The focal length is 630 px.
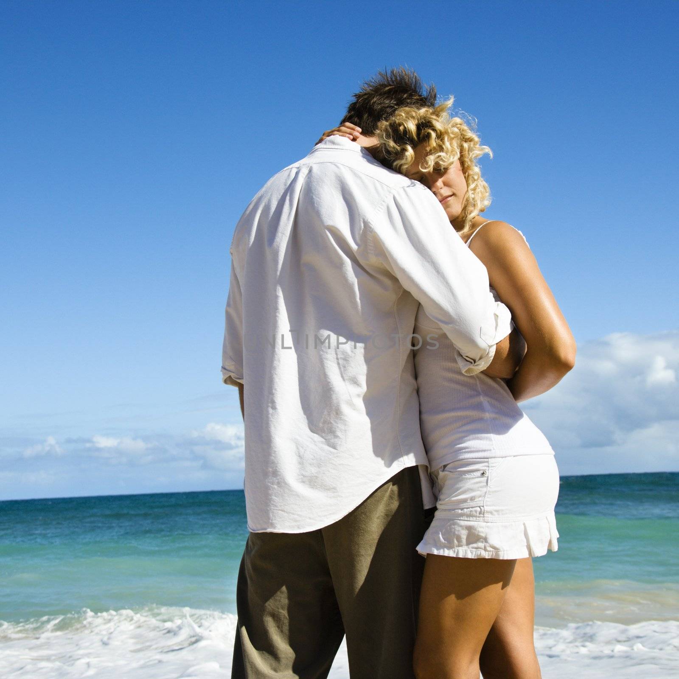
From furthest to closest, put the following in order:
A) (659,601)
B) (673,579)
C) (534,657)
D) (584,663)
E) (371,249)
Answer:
(673,579) > (659,601) > (584,663) > (534,657) > (371,249)

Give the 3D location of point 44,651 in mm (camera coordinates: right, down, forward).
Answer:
(-2331, 2461, 5000)

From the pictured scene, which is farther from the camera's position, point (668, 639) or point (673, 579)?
point (673, 579)

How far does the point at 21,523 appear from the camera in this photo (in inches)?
861

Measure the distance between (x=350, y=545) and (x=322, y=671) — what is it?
0.38 meters

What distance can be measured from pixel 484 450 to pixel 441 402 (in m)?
0.15

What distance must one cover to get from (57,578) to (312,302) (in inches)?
391

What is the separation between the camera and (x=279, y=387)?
1360 millimetres

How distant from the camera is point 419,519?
1.41m

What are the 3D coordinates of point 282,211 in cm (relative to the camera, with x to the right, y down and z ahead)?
(-13, -29, 143)

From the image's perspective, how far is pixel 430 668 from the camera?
133cm

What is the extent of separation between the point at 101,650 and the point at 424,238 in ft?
15.8

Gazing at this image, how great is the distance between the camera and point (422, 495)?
143cm

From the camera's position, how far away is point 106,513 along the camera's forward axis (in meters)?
25.1

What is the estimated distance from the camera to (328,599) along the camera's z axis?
4.89ft

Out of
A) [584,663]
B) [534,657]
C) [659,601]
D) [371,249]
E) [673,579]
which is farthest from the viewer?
[673,579]

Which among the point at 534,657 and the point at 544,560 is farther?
the point at 544,560

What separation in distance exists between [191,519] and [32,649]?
16116mm

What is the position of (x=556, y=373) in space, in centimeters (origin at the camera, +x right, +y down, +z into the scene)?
(49, 8, 143)

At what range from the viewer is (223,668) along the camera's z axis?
413 cm

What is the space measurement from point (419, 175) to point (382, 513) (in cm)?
85

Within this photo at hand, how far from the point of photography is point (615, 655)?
4273 mm
